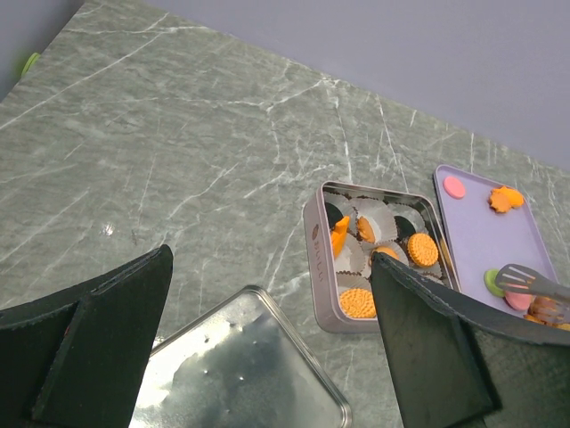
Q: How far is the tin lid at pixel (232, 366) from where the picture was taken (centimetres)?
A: 35.6 cm
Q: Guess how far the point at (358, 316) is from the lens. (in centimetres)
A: 40.4 cm
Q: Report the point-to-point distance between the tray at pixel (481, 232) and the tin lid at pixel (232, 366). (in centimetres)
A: 47.6 cm
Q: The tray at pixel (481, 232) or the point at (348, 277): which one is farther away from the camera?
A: The tray at pixel (481, 232)
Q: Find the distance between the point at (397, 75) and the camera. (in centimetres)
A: 67.0 cm
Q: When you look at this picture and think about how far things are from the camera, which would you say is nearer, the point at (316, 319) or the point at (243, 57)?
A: The point at (316, 319)
